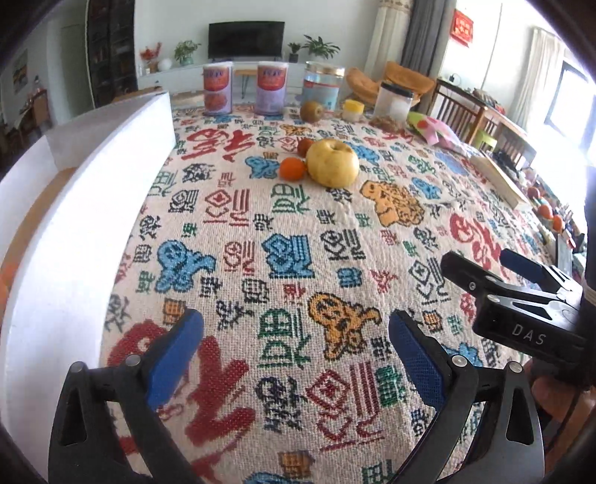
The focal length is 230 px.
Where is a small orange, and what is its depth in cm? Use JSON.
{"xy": [292, 168], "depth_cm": 27.2}
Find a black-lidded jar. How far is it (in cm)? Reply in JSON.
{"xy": [395, 101], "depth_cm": 41.8}
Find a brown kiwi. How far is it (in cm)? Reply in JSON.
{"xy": [312, 111], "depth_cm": 40.3}
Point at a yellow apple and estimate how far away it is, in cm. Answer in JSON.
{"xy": [332, 163], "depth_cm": 25.1}
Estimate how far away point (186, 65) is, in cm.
184.3
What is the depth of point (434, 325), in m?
0.18
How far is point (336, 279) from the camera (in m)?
0.20
